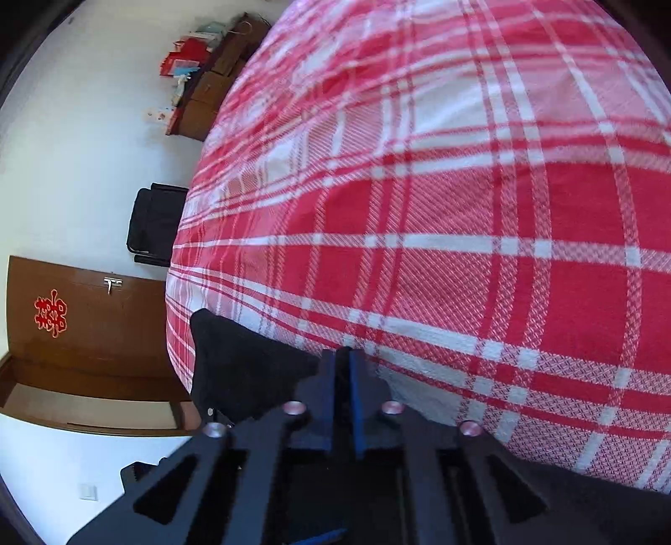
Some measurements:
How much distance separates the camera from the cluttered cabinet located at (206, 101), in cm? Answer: 120.7
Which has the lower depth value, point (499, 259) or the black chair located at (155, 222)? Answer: point (499, 259)
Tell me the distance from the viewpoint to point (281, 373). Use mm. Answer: 155
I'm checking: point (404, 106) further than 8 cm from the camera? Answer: yes
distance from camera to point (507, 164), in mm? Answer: 82
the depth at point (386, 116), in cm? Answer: 13.2
